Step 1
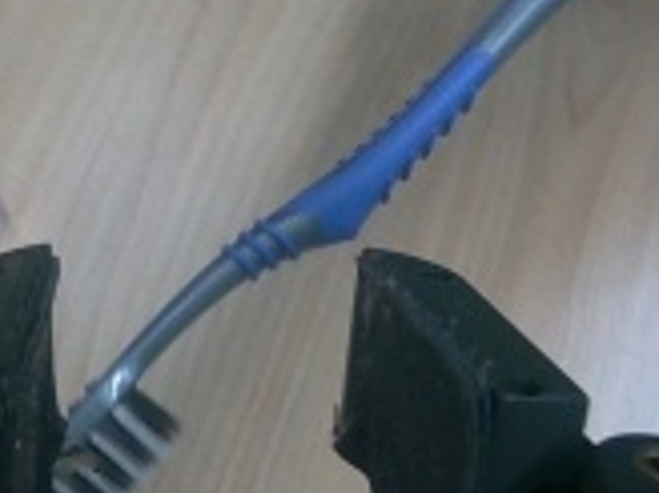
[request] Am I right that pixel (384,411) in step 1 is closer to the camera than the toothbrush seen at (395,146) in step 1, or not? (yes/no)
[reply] Yes.
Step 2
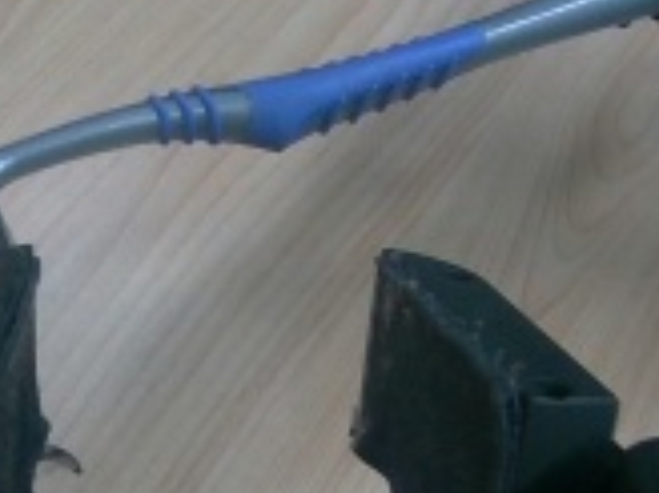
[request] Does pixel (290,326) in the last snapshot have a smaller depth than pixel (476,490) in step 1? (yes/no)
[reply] No.
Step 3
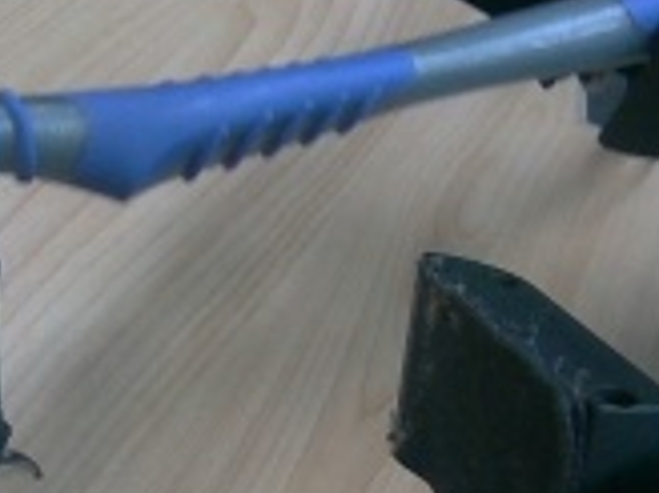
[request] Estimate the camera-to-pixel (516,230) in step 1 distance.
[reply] 27.6 cm.
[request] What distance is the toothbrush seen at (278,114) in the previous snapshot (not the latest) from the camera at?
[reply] 13.2 cm.
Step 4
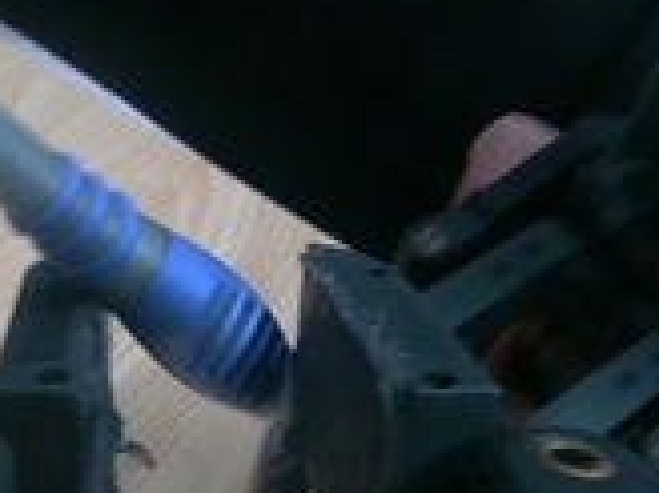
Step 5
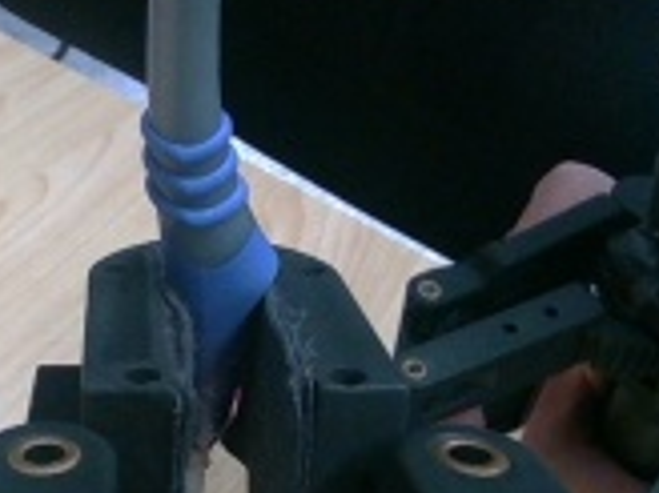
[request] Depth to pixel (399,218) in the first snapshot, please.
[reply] 27.7 cm.
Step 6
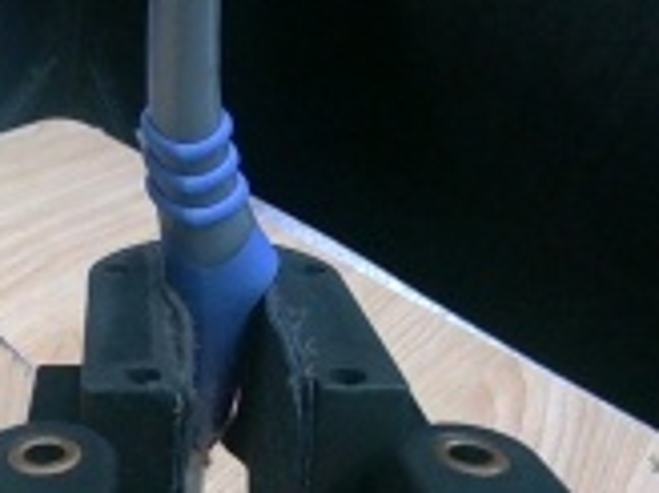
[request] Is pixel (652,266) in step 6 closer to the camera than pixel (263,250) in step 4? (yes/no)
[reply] No.
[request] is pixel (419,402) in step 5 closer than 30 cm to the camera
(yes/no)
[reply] Yes.
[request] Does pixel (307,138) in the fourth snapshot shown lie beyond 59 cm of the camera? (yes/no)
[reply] Yes.
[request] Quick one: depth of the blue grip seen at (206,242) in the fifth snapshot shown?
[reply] 9.3 cm.
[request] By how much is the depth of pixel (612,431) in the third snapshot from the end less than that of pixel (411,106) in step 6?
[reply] 118.7 cm.
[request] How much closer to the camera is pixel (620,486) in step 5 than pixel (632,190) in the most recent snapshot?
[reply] 101.8 cm.
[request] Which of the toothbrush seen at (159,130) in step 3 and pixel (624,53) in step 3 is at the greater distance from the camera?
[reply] Pixel (624,53) in step 3.
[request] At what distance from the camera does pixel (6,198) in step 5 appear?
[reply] 41.0 cm.
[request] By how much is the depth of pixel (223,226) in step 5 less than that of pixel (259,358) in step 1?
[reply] 16.3 cm.
